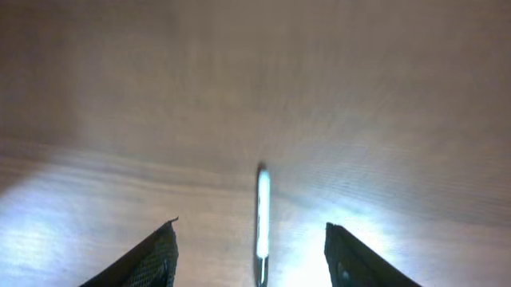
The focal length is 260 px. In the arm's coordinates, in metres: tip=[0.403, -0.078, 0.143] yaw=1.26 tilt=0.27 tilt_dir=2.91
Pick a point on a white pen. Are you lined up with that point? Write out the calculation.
White pen: pixel (263, 176)
Spot straight below the gripper: (257, 153)
Offset right in the picture ≈ 0.006 m
Offset up in the picture ≈ -0.020 m
Picture right, in the arm's axes = (cos(yaw), sin(yaw)) = (cos(1.26), sin(1.26)) = (0.306, 0.952)
Picture up, in the arm's axes = (-sin(yaw), cos(yaw)) = (-0.952, 0.306)
Move = offset right · picture right + offset up · picture up = 0.006 · (0.306, 0.952) + (-0.020) · (-0.952, 0.306) = (0.021, 0.000) m
New position = tip + move = (0.403, -0.078) + (0.021, 0.000) = (0.424, -0.078) m
Distance to move = √(0.021² + 0.000²) = 0.021 m
Lined up (within 0.02 m)? 0.021 ≥ 0.02, so no
